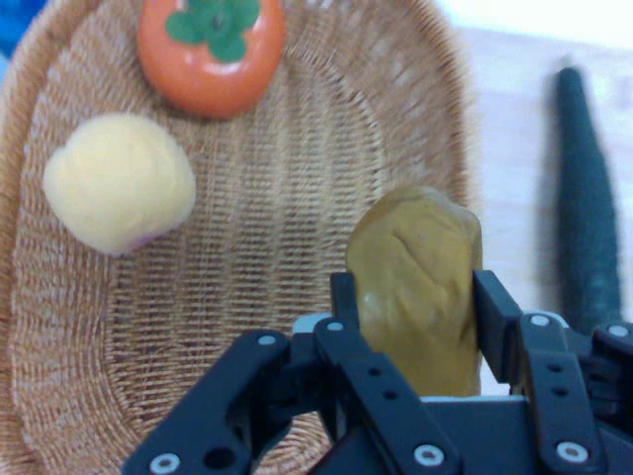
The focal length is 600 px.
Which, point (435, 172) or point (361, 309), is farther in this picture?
point (435, 172)

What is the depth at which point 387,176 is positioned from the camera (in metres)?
0.38

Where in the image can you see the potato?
(421,287)

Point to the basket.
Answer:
(246,198)

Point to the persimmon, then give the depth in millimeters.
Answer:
[211,49], 336 millimeters

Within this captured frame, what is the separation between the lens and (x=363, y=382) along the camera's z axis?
0.11 metres

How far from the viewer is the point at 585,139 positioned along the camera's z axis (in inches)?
14.31

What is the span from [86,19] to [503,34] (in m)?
0.26

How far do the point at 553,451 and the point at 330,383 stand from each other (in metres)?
0.05

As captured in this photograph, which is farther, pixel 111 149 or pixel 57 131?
pixel 57 131

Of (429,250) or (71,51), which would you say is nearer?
(429,250)

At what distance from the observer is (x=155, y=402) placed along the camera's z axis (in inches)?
14.01

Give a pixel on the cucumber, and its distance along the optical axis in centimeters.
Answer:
[586, 198], 35.0 centimeters

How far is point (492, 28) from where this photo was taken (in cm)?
40.0

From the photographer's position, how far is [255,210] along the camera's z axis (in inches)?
14.85

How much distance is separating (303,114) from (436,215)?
0.682 feet

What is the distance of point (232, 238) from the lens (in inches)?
14.72

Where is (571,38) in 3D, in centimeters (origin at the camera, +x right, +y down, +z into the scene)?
(16.6, -13.0, 39.5)

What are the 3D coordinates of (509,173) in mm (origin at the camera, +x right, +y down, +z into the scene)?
(122, -40, 381)

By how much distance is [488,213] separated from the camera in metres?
0.38

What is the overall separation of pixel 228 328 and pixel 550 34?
282mm
